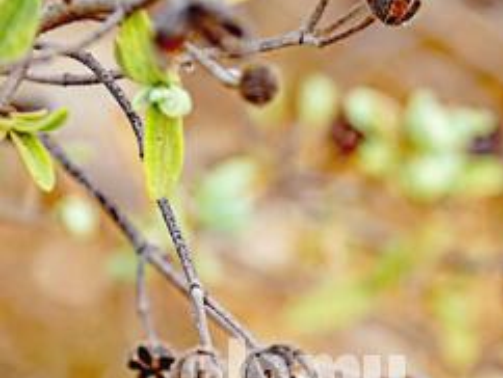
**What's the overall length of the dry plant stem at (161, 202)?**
Approx. 40 mm

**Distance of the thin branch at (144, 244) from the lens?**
Approx. 310 mm

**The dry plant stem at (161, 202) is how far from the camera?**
Approx. 252 mm

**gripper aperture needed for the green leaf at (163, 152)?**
Approx. 5 mm

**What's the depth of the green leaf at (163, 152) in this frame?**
Approx. 252 mm

